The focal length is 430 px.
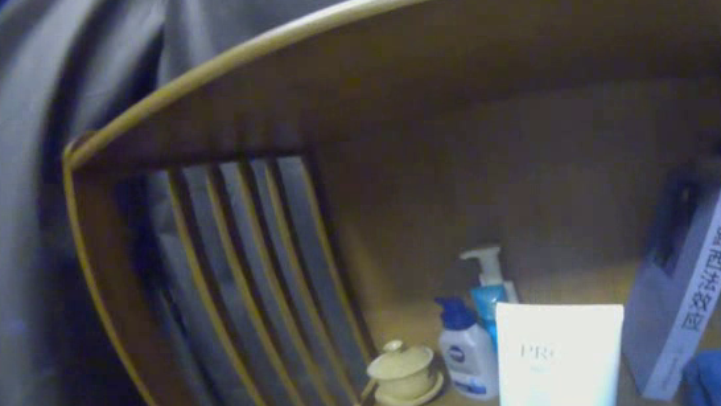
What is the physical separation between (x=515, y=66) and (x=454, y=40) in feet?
0.353

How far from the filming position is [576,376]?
99 mm

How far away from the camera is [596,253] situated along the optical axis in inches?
17.37

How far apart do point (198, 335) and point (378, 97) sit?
54.1 cm

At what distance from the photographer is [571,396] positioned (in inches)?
3.84

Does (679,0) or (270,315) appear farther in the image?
(270,315)

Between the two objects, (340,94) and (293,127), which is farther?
(293,127)

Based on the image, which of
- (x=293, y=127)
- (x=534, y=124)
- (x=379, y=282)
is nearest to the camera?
(x=293, y=127)

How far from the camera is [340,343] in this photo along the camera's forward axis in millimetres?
498

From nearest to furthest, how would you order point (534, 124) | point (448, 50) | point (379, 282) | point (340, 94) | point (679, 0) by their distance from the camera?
point (679, 0)
point (448, 50)
point (340, 94)
point (534, 124)
point (379, 282)

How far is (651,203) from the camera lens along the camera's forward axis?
1.354ft

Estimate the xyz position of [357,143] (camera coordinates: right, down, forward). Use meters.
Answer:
(-0.008, -0.082, 0.533)

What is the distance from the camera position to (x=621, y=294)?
432mm

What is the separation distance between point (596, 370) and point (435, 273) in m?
0.418

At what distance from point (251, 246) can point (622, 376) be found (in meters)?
0.419

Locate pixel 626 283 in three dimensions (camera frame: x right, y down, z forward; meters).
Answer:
(0.310, 0.106, 0.429)

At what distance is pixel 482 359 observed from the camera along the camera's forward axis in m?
0.406

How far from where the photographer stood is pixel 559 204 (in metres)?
0.453

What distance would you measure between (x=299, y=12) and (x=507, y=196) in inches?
18.36

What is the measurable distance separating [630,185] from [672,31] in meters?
0.264

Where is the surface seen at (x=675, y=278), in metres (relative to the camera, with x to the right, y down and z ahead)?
(0.278, 0.073, 0.305)

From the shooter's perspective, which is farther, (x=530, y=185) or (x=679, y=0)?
(x=530, y=185)

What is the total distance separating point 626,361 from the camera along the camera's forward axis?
1.244 feet
